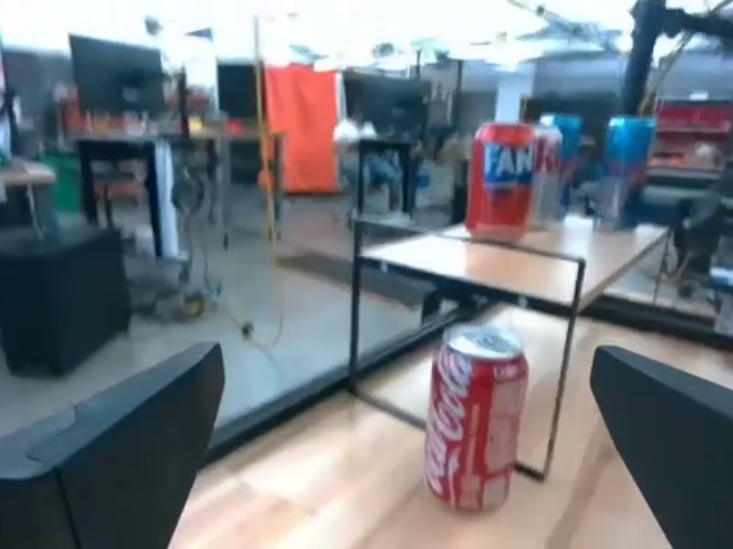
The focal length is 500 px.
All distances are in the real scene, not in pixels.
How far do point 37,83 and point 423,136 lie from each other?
310.0cm

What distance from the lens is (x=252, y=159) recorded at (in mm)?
5109

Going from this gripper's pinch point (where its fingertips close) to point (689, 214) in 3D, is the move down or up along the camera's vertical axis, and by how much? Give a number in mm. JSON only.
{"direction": "up", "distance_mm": 84}

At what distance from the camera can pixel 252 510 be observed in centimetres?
35.9

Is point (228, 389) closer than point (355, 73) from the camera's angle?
Yes

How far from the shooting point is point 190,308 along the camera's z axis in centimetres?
302.1

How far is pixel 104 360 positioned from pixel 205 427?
8.699 feet

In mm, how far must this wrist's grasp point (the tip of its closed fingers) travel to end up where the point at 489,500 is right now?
292

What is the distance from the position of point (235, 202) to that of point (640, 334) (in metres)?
5.035

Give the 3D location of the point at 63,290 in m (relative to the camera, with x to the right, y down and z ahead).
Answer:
(-1.383, 0.073, 2.231)

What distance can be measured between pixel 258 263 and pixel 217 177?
4.285 feet

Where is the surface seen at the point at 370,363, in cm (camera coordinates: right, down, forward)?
(0.4, 9.9, 54.7)

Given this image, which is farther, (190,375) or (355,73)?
(355,73)

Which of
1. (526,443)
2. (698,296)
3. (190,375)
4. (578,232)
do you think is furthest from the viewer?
(698,296)

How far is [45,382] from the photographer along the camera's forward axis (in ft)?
7.133

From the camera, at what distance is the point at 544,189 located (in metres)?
0.594

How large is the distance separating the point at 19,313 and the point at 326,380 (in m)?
2.252

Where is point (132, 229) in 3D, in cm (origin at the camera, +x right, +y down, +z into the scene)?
(-179.0, -34.3, 375.1)

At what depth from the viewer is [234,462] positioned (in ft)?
1.336

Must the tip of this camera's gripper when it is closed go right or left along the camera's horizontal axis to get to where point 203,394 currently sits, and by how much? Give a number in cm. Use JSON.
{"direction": "left", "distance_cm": 4.1}

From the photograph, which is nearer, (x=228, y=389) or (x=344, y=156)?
(x=228, y=389)

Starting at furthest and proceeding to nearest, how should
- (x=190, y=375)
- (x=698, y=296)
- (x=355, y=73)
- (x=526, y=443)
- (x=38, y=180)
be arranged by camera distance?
(x=355, y=73), (x=38, y=180), (x=698, y=296), (x=526, y=443), (x=190, y=375)

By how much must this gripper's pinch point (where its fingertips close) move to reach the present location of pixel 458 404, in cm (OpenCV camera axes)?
(5.3, 6.8, 22.5)

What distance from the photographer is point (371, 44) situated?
14.949 feet

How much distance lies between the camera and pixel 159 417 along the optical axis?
78 millimetres

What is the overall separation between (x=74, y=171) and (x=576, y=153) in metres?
3.558

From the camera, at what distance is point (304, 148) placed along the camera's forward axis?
192.16 inches
